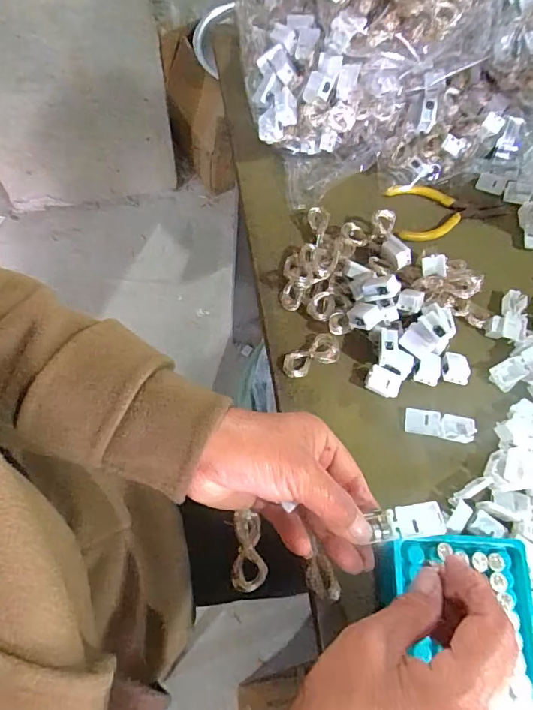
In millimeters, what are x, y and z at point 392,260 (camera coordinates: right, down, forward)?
(111, -83, 394)

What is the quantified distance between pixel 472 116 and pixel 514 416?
0.281 meters

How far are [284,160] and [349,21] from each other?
12.8 centimetres

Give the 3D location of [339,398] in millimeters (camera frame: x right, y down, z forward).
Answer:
(61, 36, 369)

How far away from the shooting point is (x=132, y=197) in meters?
1.246

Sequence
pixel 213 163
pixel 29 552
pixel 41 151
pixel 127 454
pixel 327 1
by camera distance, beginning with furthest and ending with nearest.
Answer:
pixel 213 163, pixel 41 151, pixel 327 1, pixel 127 454, pixel 29 552

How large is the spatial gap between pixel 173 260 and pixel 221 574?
0.883 meters

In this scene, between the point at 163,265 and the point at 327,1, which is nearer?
the point at 327,1

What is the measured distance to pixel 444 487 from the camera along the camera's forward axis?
13.79 inches

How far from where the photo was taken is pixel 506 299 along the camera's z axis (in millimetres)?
414

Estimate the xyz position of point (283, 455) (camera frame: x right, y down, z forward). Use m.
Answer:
(0.010, 0.057, 0.254)

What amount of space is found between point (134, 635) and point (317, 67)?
0.482 m

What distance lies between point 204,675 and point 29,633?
84.9 cm

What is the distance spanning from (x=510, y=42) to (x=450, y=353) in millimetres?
255

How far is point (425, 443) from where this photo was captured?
0.360 meters

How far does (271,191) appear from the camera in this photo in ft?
1.432

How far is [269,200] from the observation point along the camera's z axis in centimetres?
43.3

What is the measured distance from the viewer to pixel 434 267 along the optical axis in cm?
38.0

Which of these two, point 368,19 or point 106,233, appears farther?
point 106,233

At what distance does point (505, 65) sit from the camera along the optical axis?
1.215 ft

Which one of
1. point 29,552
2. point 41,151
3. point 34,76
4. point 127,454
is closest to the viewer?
point 29,552

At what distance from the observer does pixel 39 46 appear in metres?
0.837

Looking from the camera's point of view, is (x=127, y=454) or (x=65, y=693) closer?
(x=65, y=693)
